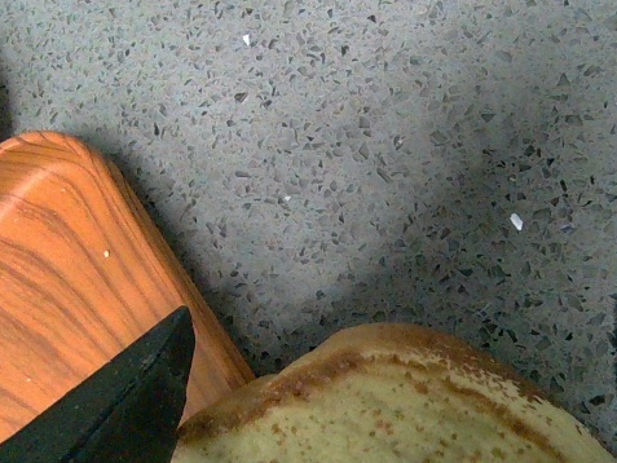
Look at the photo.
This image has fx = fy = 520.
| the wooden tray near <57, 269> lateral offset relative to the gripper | left: 3.6 inches |
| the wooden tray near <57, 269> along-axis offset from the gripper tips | 1.6 inches |
